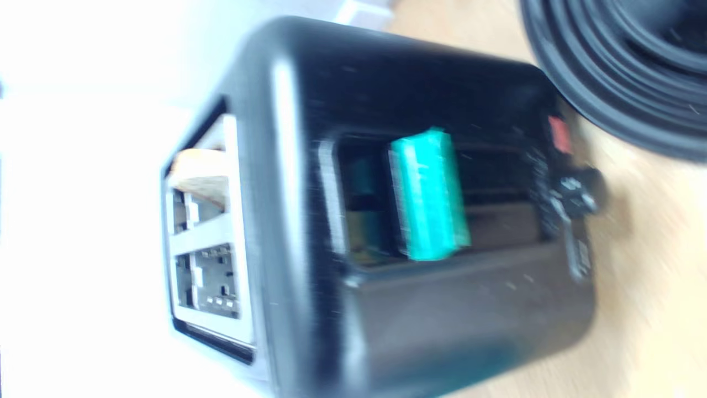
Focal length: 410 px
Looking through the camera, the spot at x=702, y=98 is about 0.287 m away.
